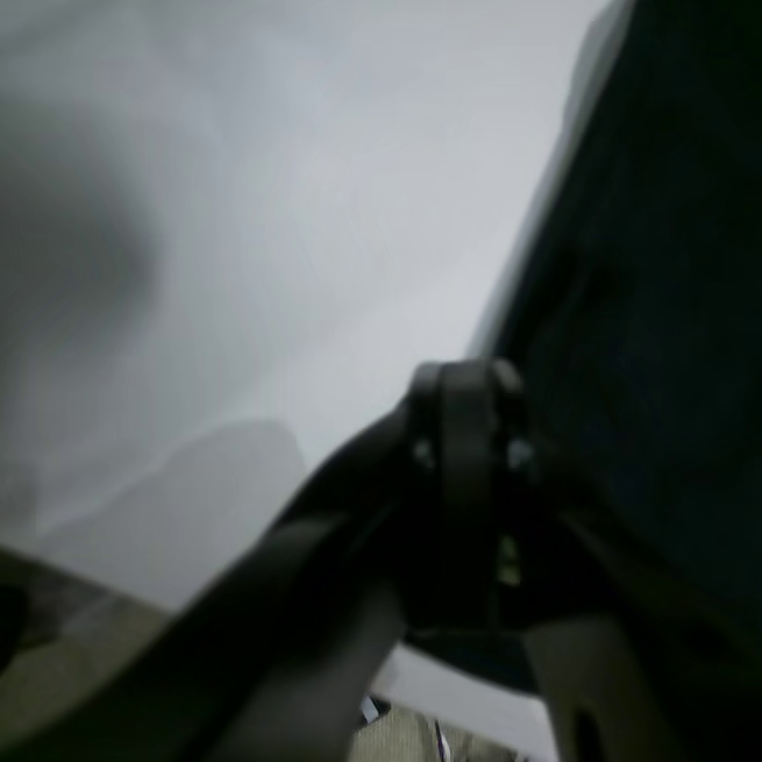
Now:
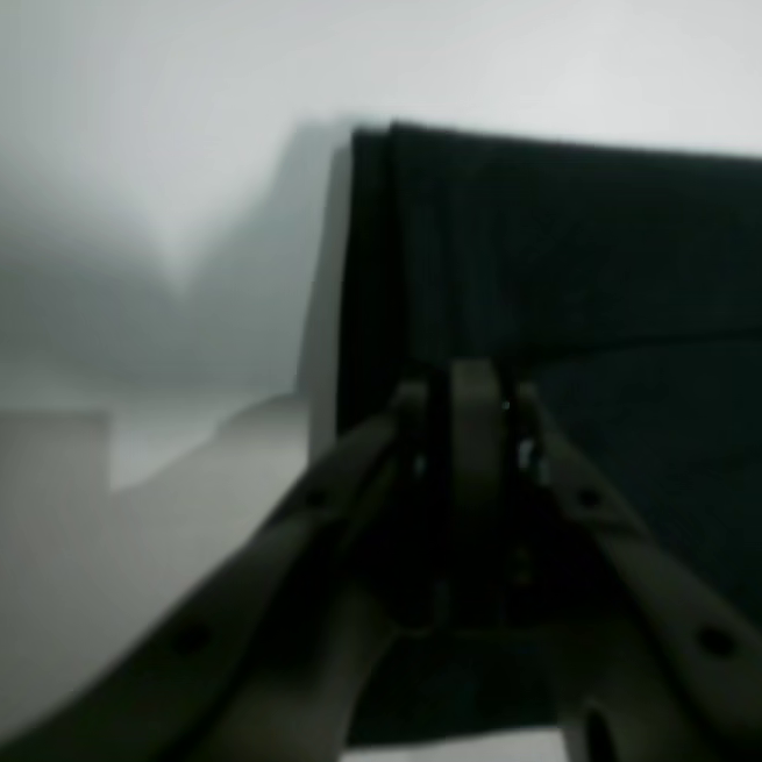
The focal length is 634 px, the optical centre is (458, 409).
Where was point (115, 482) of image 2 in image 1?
[317, 307]
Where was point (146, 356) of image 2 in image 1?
[393, 213]
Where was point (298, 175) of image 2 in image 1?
[566, 125]
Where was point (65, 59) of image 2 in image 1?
out of view
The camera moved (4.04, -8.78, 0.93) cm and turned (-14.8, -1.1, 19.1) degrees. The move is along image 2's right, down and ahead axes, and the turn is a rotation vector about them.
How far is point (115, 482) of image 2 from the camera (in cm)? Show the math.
Same point in image 1: (317, 307)
Lens distortion: small
Without the rotation = (317, 307) rotated by (14.8, 1.1, -19.1) degrees = (265, 187)
Parallax in y = 187 - 482 = -295 px
Pixels from centre = 187 - 409 = -222 px
Depth = (focal length * move down - pixels from centre * move ahead) / parallax = (634 * (-8.78) - (-222) * 0.93) / (-295) = (-5566.52 - (-206.46)) / (-295) = -5360.06 / (-295) = 18.2 cm
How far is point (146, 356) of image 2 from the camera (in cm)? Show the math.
Same point in image 1: (393, 213)
Lens distortion: small
Without the rotation = (393, 213) rotated by (14.8, 1.1, -19.1) degrees = (301, 53)
Parallax in y = 53 - 356 = -303 px
Pixels from centre = 53 - 409 = -356 px
Depth = (focal length * move down - pixels from centre * move ahead) / parallax = (634 * (-8.78) - (-356) * 0.93) / (-303) = (-5566.52 - (-331.08)) / (-303) = -5235.44 / (-303) = 17.3 cm
